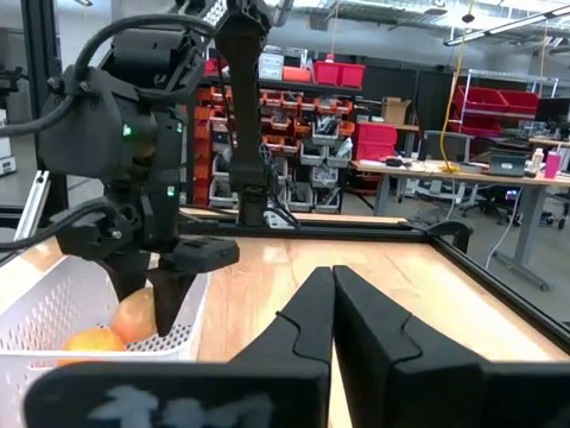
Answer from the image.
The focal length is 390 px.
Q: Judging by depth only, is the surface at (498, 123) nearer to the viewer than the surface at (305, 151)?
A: no
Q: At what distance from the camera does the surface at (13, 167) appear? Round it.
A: 3.7 m
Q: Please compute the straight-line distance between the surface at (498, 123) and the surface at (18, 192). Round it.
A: 4.4 m
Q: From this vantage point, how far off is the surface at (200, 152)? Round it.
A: 2.5 m
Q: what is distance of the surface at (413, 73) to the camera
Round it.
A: 3.7 m
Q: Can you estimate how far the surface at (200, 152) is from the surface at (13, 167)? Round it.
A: 2.4 m
